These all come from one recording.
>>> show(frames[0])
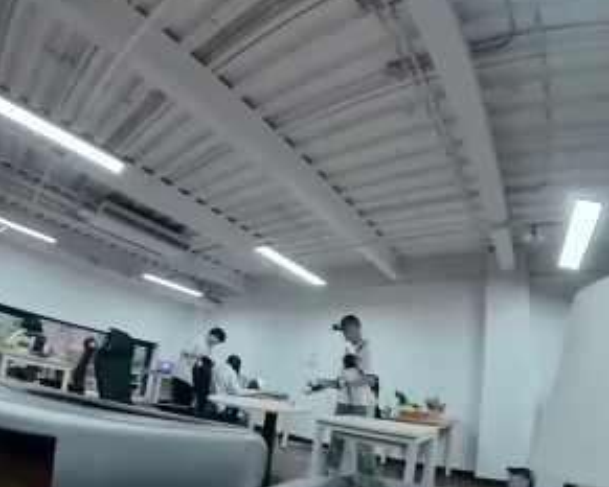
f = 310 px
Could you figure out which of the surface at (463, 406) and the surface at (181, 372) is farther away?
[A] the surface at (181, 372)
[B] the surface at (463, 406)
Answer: [A]
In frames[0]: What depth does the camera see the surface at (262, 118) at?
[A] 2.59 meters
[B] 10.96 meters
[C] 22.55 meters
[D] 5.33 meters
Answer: [A]
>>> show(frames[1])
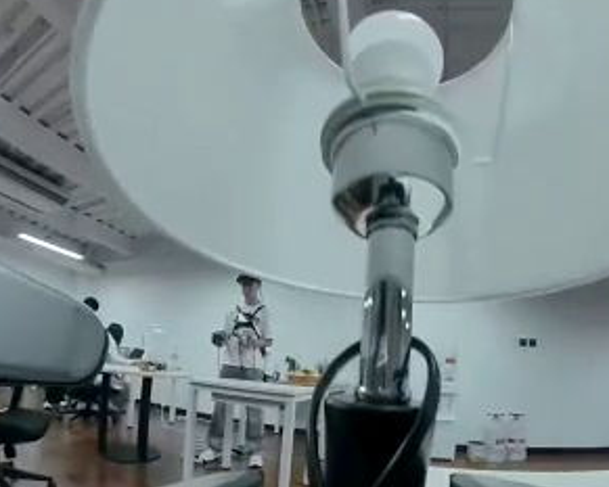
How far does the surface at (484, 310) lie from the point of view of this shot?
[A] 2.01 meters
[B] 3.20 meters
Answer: [B]
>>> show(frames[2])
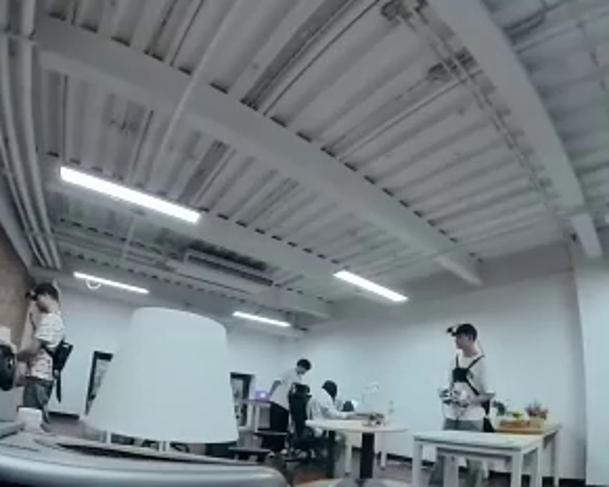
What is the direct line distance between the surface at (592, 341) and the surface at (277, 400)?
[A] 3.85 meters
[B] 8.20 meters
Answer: [A]
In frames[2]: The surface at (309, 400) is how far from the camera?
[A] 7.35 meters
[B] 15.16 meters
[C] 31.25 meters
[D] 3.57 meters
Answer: [D]
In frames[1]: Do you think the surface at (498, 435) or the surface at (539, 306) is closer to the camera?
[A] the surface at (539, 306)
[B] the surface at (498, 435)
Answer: [B]
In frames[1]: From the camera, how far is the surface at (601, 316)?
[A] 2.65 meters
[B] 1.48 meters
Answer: [A]
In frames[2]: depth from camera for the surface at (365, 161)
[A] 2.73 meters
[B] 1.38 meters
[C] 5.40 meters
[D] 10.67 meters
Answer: [A]
